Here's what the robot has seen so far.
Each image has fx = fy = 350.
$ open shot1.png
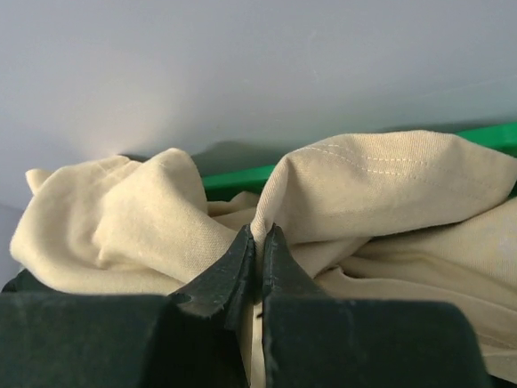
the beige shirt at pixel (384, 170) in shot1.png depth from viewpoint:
14.3 centimeters
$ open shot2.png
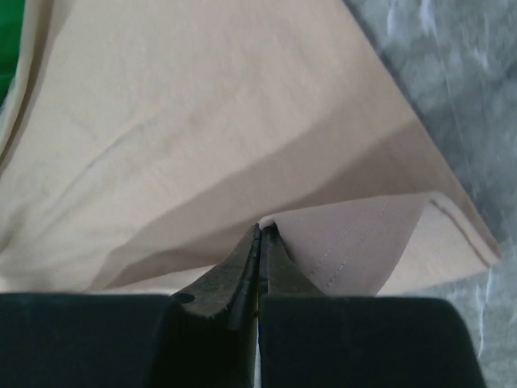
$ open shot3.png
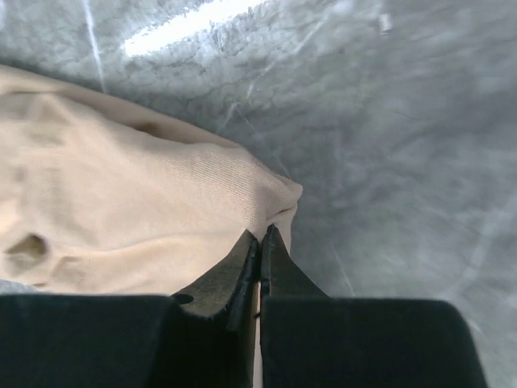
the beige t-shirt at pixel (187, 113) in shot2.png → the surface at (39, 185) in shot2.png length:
21.1 centimeters
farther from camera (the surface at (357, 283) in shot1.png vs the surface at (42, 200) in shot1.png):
the surface at (42, 200) in shot1.png
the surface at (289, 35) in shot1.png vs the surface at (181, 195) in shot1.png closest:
the surface at (289, 35) in shot1.png
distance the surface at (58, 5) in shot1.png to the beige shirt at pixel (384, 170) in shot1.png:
14.5 centimeters
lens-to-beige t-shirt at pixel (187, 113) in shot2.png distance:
23.6 centimeters
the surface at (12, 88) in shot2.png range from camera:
30.2 centimeters
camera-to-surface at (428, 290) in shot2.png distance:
21.3 centimeters
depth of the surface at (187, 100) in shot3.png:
19.8 centimeters
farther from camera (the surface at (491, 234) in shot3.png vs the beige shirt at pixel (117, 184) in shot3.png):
the beige shirt at pixel (117, 184) in shot3.png
